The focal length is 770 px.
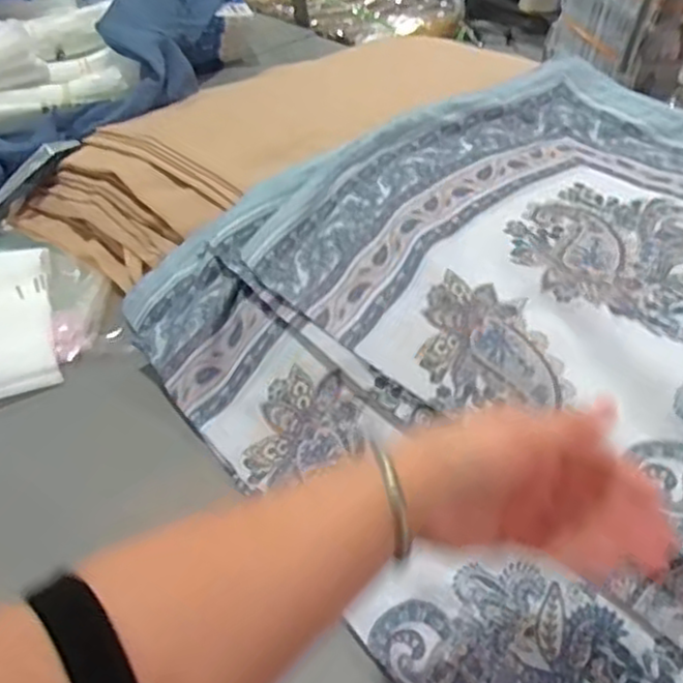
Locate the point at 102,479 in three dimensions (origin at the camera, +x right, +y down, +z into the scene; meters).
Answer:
(-0.209, 0.118, 0.686)

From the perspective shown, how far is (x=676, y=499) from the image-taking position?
1.569 feet

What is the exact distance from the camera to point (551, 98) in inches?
34.29

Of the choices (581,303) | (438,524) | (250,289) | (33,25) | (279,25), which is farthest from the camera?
(279,25)

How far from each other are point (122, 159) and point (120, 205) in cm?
6.4

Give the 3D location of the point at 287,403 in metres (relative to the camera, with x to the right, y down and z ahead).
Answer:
(-0.044, 0.047, 0.621)

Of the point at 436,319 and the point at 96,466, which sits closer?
the point at 436,319

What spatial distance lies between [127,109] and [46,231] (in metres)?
0.17

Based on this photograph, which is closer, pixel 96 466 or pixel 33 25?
pixel 96 466

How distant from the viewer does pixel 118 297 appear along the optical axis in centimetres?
74.9

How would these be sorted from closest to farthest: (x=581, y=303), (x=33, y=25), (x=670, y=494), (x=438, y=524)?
(x=438, y=524), (x=670, y=494), (x=581, y=303), (x=33, y=25)

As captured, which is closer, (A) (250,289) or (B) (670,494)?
(B) (670,494)

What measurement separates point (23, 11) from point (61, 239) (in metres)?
0.39

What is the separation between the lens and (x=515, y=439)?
37.5 centimetres

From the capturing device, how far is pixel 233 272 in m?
0.67

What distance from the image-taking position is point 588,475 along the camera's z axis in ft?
1.32

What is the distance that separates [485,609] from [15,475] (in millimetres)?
393

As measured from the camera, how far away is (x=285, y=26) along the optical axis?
124.2 cm

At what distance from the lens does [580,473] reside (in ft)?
1.33

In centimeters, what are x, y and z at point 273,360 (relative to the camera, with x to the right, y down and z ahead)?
(-5.6, 1.4, 63.8)

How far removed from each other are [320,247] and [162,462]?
0.24m

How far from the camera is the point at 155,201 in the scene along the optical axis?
0.76 meters

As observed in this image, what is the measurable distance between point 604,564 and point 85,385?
453mm
